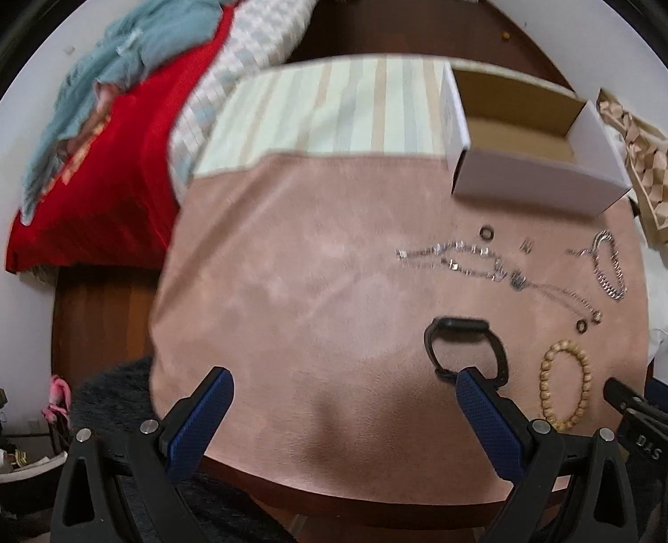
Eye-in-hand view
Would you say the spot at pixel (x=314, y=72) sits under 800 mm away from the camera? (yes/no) yes
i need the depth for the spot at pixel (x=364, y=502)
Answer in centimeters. About 17.6 cm.
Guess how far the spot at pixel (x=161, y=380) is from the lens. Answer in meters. I'd estimate 0.242 m.
